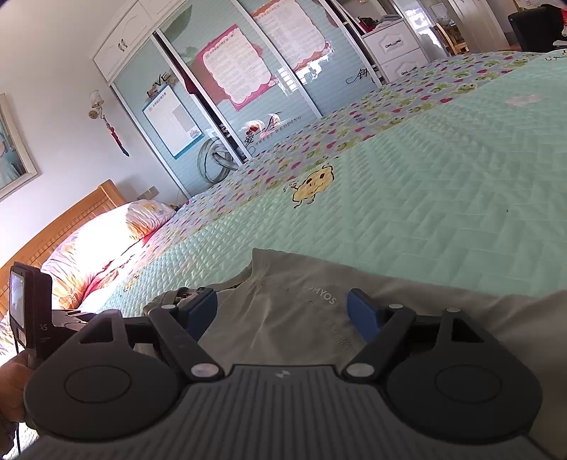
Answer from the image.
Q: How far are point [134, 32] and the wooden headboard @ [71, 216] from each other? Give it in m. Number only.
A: 1.80
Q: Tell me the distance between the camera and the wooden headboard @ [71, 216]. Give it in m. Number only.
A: 1.30
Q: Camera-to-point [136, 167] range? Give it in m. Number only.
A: 2.09
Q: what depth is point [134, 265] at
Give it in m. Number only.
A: 0.95
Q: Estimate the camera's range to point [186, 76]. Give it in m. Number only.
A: 1.88
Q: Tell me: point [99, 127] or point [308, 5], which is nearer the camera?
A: point [308, 5]
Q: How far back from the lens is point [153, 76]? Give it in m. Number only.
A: 1.91
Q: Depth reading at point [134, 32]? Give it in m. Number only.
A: 1.64
